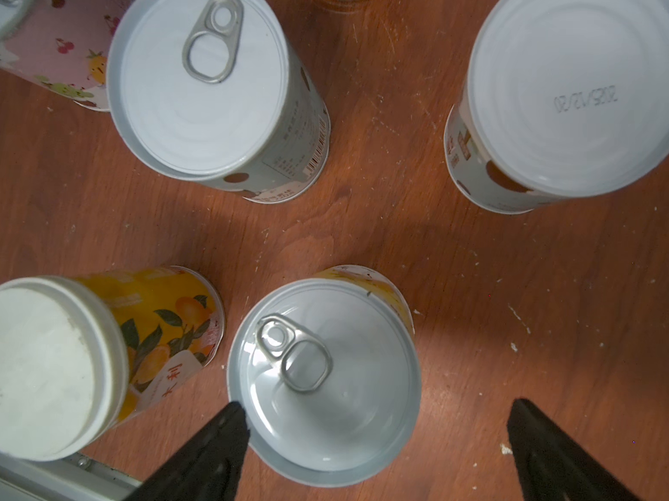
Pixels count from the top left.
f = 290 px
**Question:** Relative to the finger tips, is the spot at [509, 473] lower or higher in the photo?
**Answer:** lower

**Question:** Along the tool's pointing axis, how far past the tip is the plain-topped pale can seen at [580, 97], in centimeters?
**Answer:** 5.1

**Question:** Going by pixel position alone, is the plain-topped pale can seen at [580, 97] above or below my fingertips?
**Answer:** above

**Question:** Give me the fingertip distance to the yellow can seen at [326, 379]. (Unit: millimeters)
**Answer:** 26

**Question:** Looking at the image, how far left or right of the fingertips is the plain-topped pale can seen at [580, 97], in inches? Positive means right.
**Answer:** 2.9

